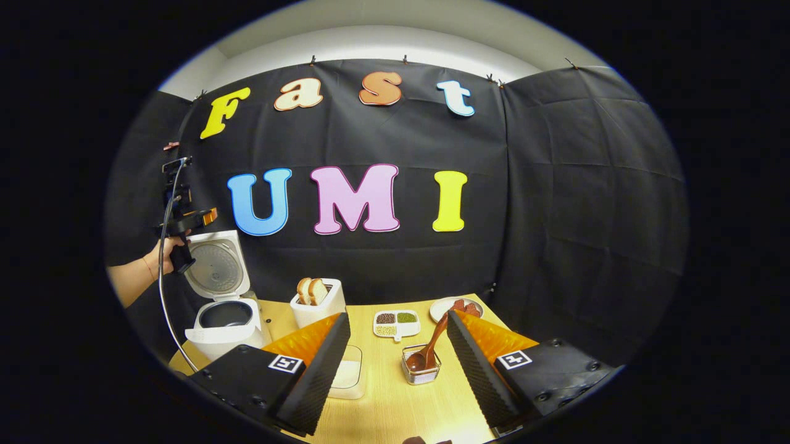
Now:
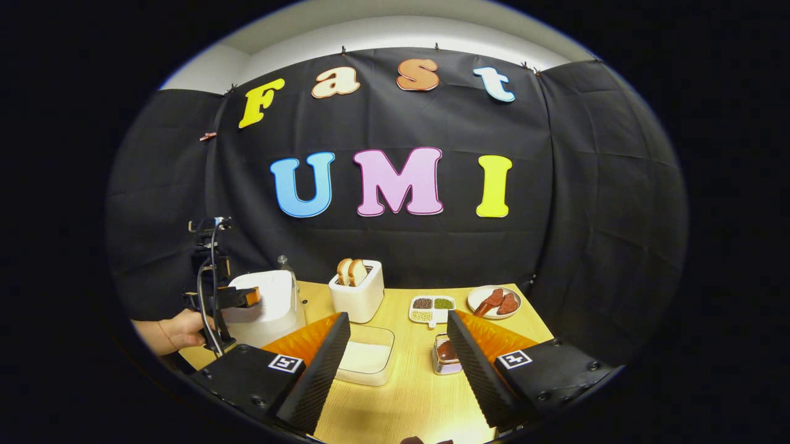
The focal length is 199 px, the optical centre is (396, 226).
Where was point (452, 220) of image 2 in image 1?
[409, 236]
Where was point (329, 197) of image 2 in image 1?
[286, 214]
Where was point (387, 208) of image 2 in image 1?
[344, 225]
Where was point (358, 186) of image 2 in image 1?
[315, 204]
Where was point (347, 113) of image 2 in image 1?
[306, 128]
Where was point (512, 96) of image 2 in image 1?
[472, 110]
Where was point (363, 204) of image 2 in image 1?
[320, 222]
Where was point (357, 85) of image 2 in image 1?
[319, 98]
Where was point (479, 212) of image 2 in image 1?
[435, 227]
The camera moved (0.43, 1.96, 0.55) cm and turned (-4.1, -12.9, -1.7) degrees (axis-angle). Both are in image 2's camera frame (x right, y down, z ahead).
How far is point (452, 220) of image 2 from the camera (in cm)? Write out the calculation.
In image 1: (409, 236)
Lens distortion: small
Corrected for the turn = (409, 236) rotated by (4.1, 12.9, 1.7) degrees = (455, 223)
Parallax in x = 455 − 452 = 3 px, too small to triangulate
Depth ≈ 78.2 cm
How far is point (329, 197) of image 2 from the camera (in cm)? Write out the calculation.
In image 1: (286, 214)
Lens distortion: too large to triangulate
Depth ≈ 80.5 cm
